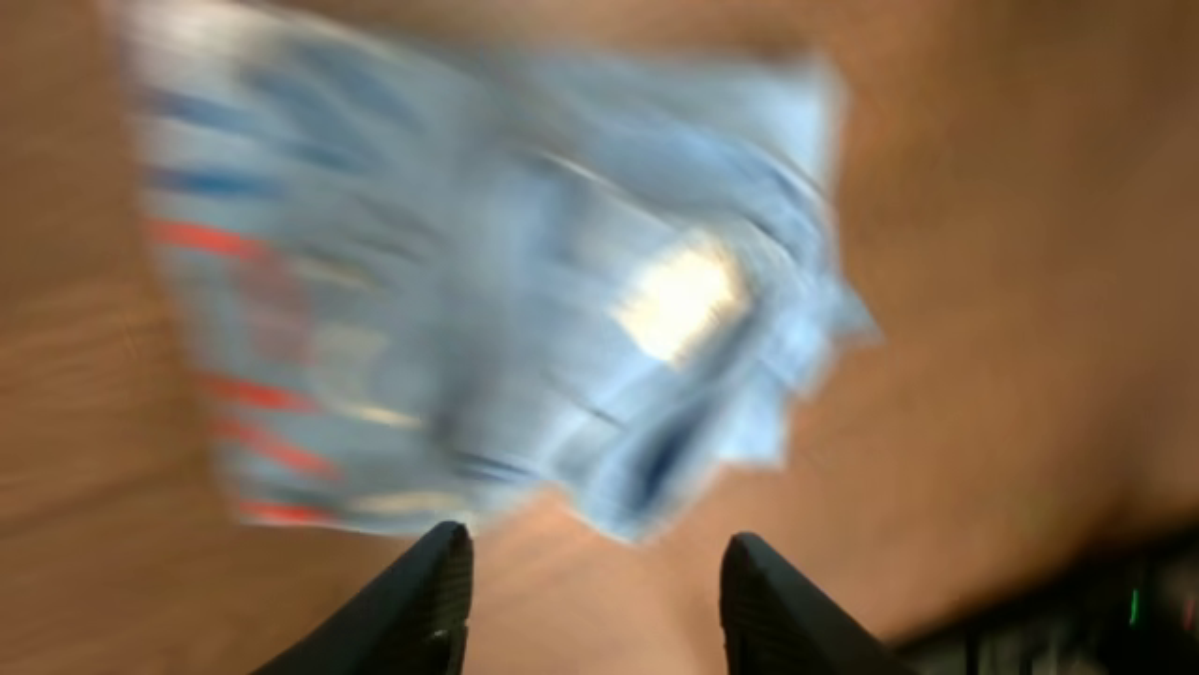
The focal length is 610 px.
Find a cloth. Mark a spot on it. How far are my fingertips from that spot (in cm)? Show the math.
Where the fingertips would meet: at (595, 555), depth ≈ 9.5 cm
Cloth: at (497, 242), depth ≈ 23.7 cm
Forward = object depth − fingertip depth = 23.7 − 9.5 = 14.2 cm
Right of the fingertips ≈ -4.0 cm
Down from the fingertips ≈ -7.1 cm
Straight-line distance = √(forward² + right² + down²) = √(14.2² + (-4.0)² + (-7.1)²) = 16.4 cm
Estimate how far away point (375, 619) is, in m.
0.06
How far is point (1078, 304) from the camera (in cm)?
31.2
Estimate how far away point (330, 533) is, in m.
0.27
